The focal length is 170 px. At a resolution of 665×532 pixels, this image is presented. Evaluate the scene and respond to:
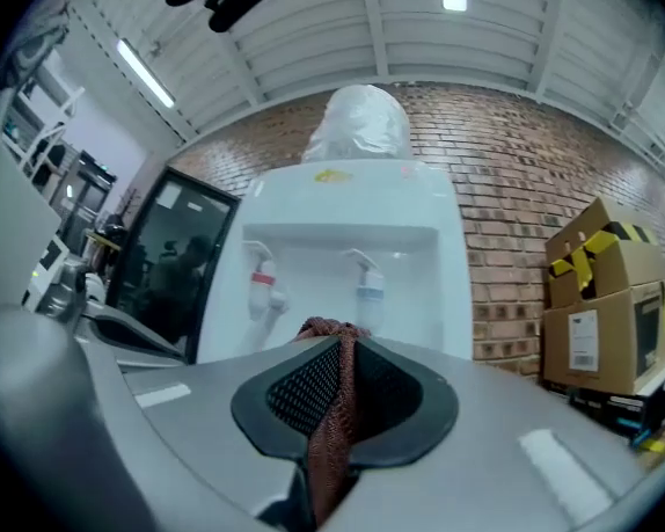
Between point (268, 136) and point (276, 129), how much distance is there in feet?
0.298

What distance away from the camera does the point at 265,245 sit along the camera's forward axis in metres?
0.242

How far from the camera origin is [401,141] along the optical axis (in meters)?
0.307

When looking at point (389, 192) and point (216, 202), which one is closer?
point (389, 192)

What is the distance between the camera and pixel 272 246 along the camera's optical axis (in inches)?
9.39

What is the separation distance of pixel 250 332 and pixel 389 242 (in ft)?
0.672

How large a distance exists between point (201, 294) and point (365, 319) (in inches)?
26.69

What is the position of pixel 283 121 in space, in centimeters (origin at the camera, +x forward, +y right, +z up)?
(114.4, -43.2, 117.1)

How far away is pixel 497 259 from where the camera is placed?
1.488ft

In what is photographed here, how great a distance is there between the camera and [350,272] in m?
0.201

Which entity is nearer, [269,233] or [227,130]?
[269,233]

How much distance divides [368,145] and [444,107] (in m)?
1.138

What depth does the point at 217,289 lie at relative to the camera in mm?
208

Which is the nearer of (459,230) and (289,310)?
(459,230)

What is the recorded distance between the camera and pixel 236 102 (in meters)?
1.635

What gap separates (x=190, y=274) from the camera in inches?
22.51

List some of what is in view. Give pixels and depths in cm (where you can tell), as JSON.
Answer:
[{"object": "dispenser", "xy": [371, 291], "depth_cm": 13.7}, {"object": "cloth", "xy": [333, 443]}]

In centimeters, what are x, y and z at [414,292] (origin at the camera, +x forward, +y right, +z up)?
(17.5, 8.7, -3.0)
